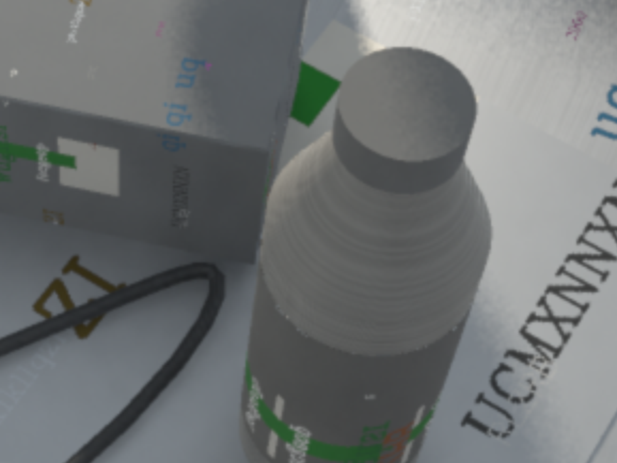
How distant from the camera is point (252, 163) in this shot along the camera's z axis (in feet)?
1.64

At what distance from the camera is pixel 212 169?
1.661 feet

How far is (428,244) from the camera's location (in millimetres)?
401

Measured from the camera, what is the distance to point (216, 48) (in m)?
0.51

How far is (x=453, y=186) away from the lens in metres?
0.40

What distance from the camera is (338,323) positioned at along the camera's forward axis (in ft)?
1.36
